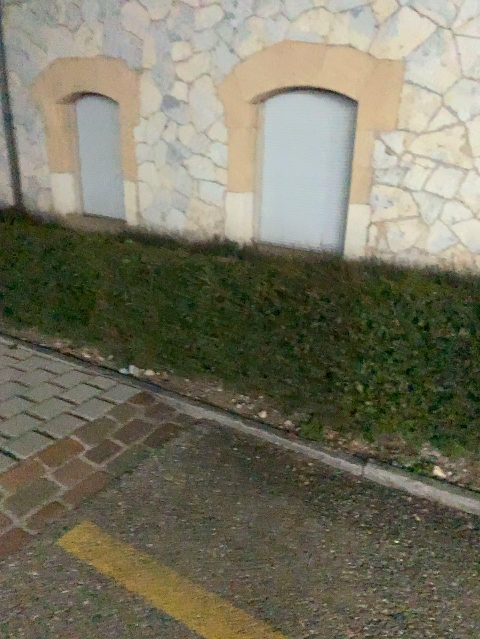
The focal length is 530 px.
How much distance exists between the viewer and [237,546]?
196 cm

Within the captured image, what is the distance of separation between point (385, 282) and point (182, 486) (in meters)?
1.24

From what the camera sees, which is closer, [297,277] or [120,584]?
[120,584]

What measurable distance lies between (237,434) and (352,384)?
65 centimetres

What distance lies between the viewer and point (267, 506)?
216 cm

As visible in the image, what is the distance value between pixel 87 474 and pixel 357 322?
1372 millimetres

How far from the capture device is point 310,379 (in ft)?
8.28

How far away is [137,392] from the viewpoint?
305 centimetres

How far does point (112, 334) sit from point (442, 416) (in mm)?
1989

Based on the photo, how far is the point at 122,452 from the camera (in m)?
2.53

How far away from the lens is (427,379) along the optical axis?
2146 mm

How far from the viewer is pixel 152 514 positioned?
2123 mm

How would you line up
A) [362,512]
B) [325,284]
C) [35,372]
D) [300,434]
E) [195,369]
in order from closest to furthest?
1. [362,512]
2. [325,284]
3. [300,434]
4. [195,369]
5. [35,372]

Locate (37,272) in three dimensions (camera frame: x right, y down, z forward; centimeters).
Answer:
(-136, -27, 356)

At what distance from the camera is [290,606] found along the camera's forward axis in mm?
1716

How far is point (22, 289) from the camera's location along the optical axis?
3.66 meters

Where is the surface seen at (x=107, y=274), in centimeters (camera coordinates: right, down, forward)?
(-79, -23, 318)

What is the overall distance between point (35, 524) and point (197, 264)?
1439 mm

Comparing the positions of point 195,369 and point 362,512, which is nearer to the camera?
point 362,512

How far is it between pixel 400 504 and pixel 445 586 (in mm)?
415

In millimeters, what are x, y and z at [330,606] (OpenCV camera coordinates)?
(295, 953, 1711)

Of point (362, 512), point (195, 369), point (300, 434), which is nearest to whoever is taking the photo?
point (362, 512)

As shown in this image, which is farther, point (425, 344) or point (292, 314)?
point (292, 314)
